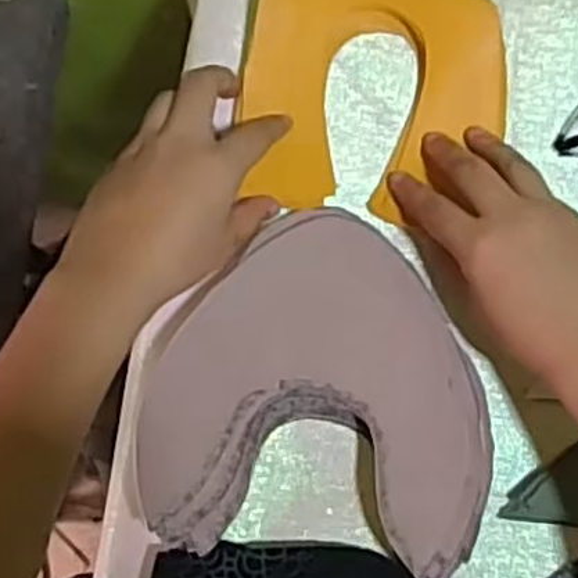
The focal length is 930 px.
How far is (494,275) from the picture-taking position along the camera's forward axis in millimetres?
437

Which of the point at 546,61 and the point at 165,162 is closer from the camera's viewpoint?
the point at 165,162

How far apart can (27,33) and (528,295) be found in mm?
319

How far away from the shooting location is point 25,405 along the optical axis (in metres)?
0.371

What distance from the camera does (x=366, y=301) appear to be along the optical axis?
1.575ft

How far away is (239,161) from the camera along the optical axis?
45.2 centimetres

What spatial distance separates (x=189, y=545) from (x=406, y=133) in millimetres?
248

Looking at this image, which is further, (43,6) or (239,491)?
(43,6)

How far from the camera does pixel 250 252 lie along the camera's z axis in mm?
484

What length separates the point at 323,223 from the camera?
0.488 m

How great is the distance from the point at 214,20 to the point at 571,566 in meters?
0.347

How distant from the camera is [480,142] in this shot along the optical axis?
50.5 centimetres

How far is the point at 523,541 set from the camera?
1.565ft

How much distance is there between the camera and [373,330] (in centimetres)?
47.7

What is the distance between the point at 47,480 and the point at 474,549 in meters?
0.230

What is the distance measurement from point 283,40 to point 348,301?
0.141 metres

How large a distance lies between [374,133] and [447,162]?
5.4 cm

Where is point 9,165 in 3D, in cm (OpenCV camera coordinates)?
(-15.7, -6.8, 53.7)

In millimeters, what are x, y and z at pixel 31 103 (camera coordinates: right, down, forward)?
(-145, -103, 542)

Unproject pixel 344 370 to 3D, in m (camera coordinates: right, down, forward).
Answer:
(0.028, 0.042, 0.475)
